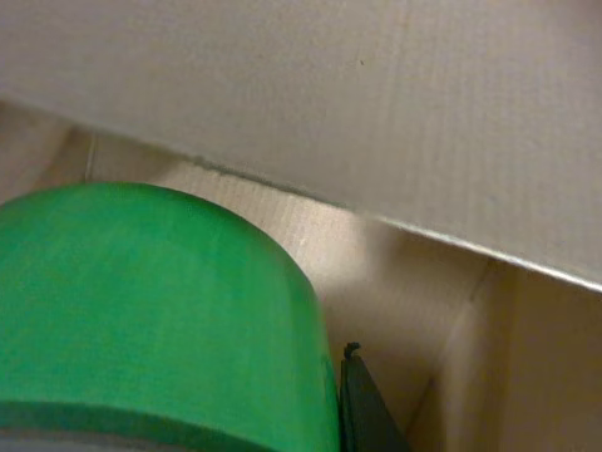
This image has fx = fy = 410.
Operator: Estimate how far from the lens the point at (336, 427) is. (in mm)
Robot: Roughly 73 mm.
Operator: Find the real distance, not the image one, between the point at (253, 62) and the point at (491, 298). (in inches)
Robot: ~5.9 in
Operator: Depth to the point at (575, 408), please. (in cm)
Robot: About 11.6 cm from the camera.
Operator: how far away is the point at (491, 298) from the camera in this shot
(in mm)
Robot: 180 mm or so.
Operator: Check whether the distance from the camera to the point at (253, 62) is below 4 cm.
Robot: No.
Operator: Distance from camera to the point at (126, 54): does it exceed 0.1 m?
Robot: No.
